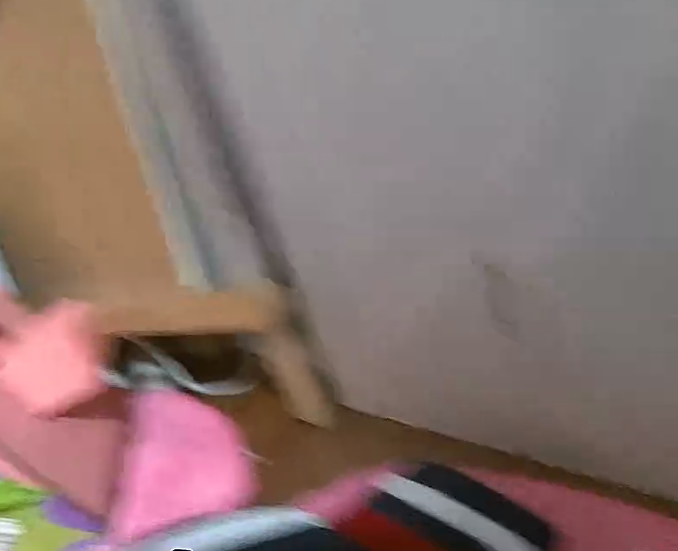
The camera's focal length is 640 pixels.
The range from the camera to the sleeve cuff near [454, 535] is 167 mm.
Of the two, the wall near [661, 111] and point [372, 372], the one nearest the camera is the wall near [661, 111].
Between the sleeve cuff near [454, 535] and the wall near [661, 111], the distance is 124 mm.
